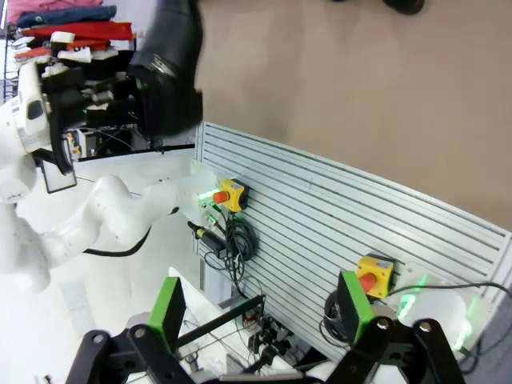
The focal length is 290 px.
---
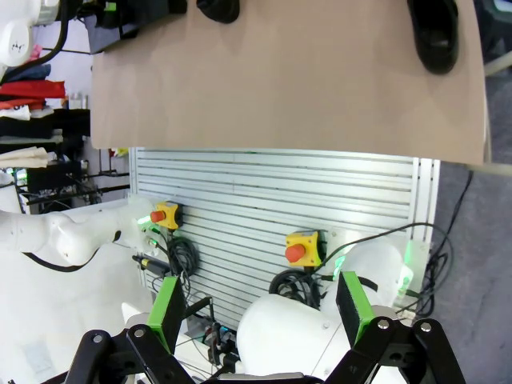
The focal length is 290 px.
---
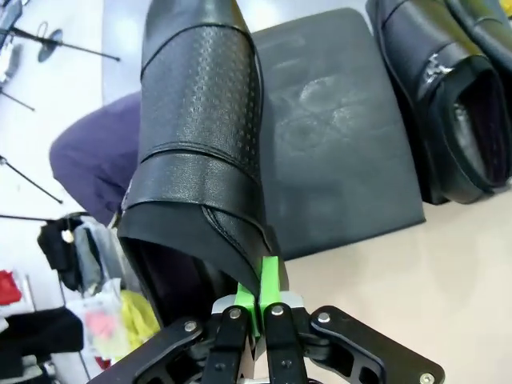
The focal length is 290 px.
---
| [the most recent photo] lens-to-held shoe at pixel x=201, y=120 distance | 136 millimeters. |
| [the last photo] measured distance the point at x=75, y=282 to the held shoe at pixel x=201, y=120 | 1595 millimeters. |
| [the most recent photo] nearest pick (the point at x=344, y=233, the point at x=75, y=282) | The point at x=344, y=233. |
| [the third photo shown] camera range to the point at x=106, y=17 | 1758 millimeters. |
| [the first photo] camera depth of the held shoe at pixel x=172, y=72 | 377 millimeters. |
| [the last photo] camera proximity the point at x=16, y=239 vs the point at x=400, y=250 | The point at x=400, y=250. |
